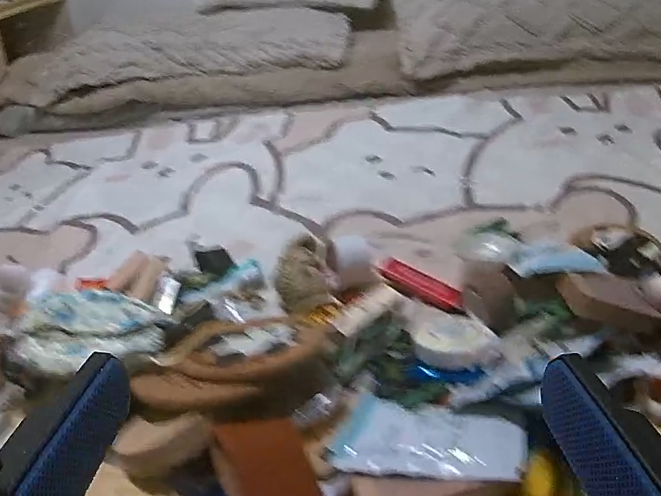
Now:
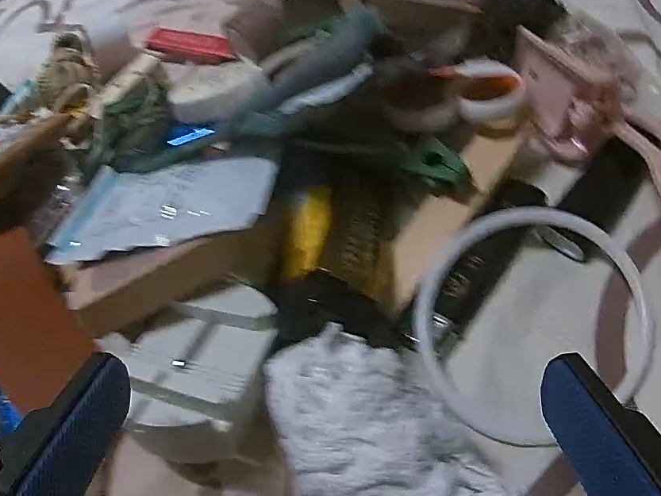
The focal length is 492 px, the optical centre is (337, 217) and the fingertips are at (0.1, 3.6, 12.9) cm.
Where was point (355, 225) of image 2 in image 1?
[568, 479]
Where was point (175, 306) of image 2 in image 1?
out of view
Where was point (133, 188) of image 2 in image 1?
[407, 422]
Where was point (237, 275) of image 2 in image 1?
out of view
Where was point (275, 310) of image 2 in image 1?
out of view
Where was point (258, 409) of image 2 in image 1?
out of view
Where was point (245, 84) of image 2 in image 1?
[486, 349]
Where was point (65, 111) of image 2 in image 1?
[312, 317]
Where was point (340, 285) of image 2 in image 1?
out of view
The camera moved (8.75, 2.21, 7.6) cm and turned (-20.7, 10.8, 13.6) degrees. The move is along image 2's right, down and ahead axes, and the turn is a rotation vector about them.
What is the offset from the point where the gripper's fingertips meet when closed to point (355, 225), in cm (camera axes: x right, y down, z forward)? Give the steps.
Match in image 1: (568, 479)
Lens distortion: too large to triangulate
Depth by eye ≈ 18.1 cm
Right of the camera = (x - centre x) · depth / focal length = (355 - 337) · 18.1 / 492 = 0.7 cm
Down from the camera = (y - centre y) · depth / focal length = (225 - 217) · 18.1 / 492 = 0.3 cm
From the fingertips = (right, down, depth) - fingertips = (0.7, 0.3, 18.1) - (0.1, 3.6, 12.9) = (0.6, -3.3, 5.2) cm
Between the fingers? no
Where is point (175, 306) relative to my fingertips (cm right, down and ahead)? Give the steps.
Match in image 1: out of view, so can't triangulate
Depth by eye ≈ 16.7 cm
Right of the camera ≈ -5.8 cm
Down from the camera ≈ 3.2 cm
From the fingertips = (right, down, depth) - fingertips = (-5.8, 3.2, 16.7) - (0.1, 3.6, 12.9) = (-5.9, -0.4, 3.8) cm
Between the fingers? no
